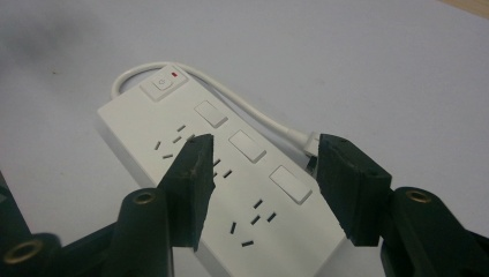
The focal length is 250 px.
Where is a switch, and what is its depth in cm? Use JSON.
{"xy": [254, 151], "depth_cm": 18.9}
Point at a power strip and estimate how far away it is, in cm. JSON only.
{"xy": [272, 232], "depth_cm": 16.2}
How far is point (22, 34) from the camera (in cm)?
30.7
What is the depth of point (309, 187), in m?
0.174
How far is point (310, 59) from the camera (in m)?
0.275
